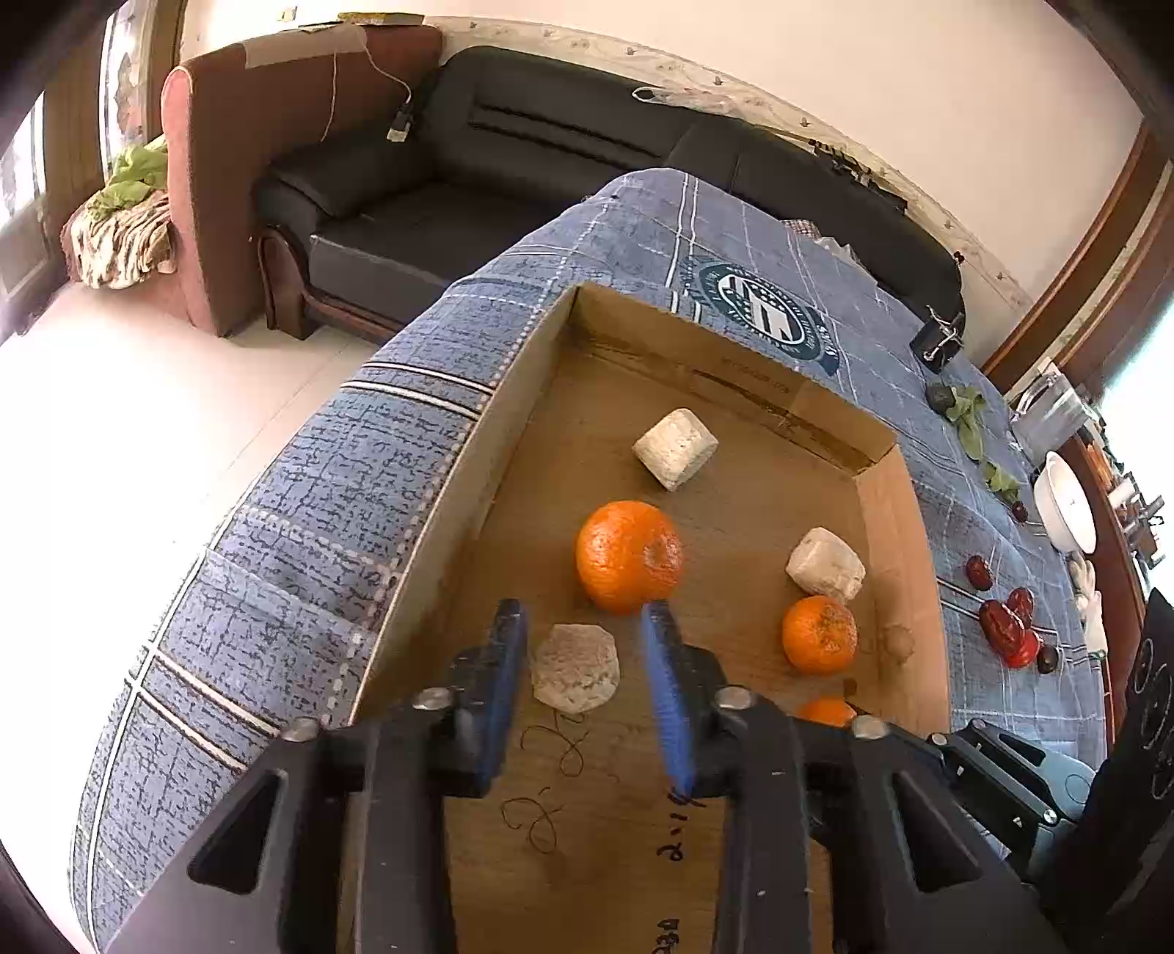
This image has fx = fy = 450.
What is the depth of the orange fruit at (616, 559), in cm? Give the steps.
Real span ≈ 3.3 cm
Opposite edges: (579, 576), (676, 533)
Span in pixels = √((676 − 579)² + (576 − 533)²) = 106 px
Depth = focal length × real span / span in pixels = 450 × 3.3 / 106 = 14.0 cm
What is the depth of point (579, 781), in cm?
11.5
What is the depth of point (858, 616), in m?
0.182
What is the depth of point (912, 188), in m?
0.901
